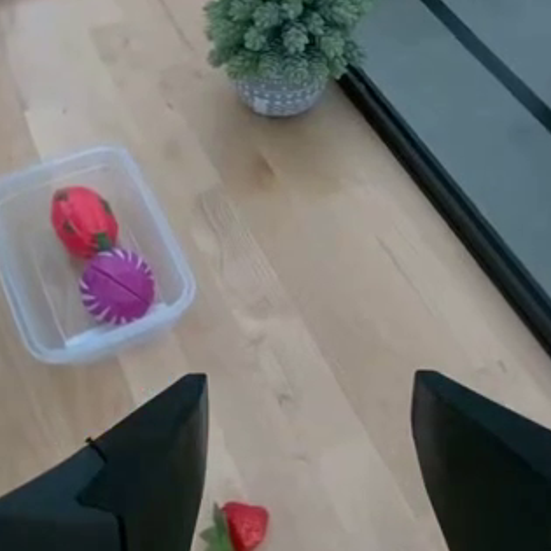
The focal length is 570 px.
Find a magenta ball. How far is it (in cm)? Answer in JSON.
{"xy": [118, 278], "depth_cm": 40.1}
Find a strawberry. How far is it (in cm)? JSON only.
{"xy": [235, 537], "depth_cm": 34.5}
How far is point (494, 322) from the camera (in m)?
0.44
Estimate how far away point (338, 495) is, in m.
0.38
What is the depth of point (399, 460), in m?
0.39
